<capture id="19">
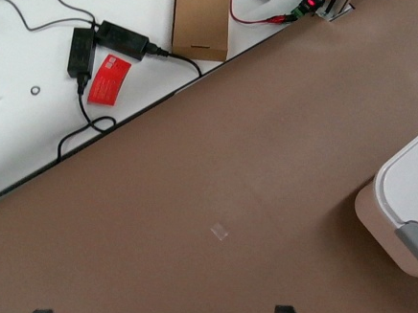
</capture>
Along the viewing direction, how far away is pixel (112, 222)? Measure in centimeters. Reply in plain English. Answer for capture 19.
Maybe 68.2 cm.
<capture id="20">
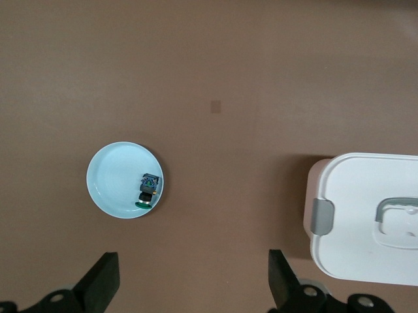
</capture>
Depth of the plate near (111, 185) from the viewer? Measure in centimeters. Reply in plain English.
61.5 cm from the camera.
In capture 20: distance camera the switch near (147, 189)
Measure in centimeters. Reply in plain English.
It's roughly 58.4 cm from the lens.
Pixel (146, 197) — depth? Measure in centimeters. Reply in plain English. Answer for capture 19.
That's 70.2 cm.
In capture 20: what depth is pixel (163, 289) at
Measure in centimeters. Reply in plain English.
About 64.2 cm.
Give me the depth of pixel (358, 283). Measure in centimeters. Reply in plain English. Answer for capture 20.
62.2 cm from the camera.
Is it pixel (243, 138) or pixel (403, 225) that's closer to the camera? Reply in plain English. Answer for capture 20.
Looks like pixel (403, 225).
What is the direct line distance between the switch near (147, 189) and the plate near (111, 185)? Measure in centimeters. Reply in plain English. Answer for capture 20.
They're about 10.1 cm apart.
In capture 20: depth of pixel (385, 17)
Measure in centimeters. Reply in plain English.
Pixel (385, 17) sits about 55.2 cm away.
